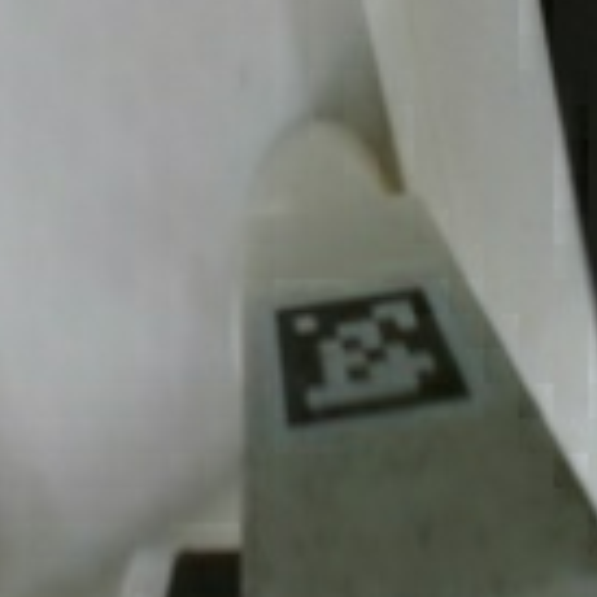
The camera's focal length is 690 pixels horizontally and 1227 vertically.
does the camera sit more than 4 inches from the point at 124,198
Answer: Yes
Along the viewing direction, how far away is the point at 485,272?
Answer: 4.7 inches
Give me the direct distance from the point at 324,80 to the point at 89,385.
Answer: 2.5 inches
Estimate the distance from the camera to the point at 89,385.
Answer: 6.0 inches
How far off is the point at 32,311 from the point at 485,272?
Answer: 3.7 inches
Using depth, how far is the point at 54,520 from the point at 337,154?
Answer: 3.1 inches
